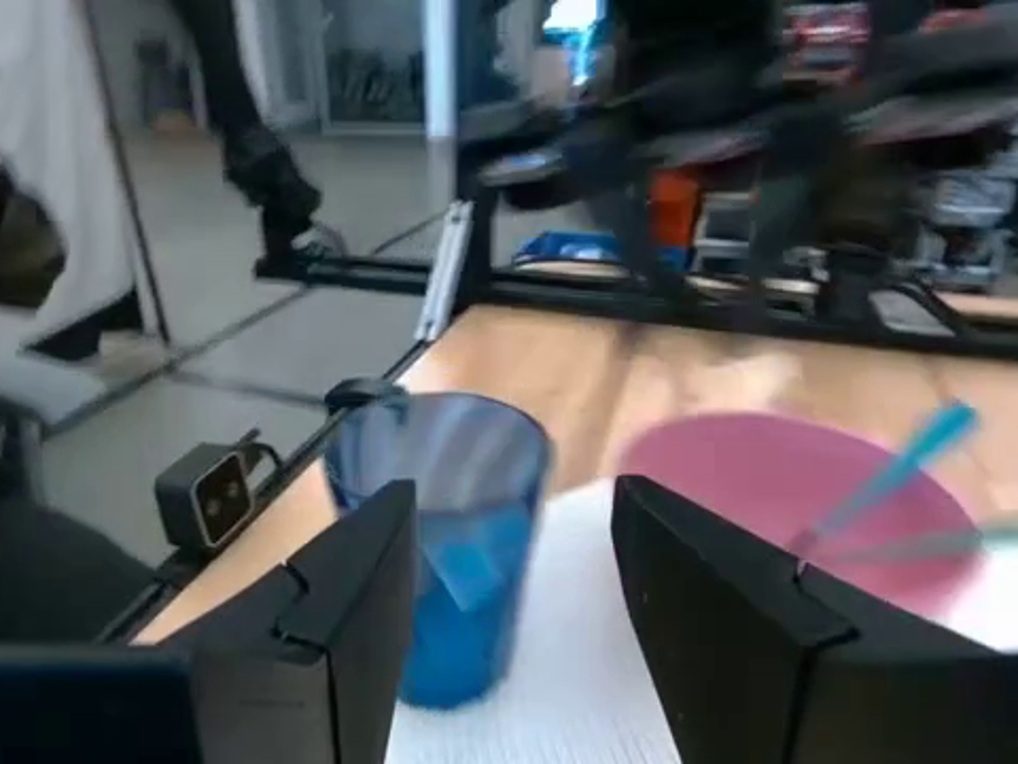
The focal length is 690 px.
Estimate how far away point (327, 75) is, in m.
5.068
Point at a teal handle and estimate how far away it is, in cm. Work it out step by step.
Location: (955, 421)
Opposite edges: (827, 536), (968, 408)
Size in pixels = √((968 - 827)² + (536 - 408)²) = 190 px
True size ≈ 8.8 cm
Distance from the camera = focal length × true size / size in pixels = 690 × 8.8 / 190 = 32.0 cm
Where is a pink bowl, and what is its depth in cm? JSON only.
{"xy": [766, 467], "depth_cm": 36.5}
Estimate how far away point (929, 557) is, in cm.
29.1
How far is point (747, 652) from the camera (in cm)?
6.7
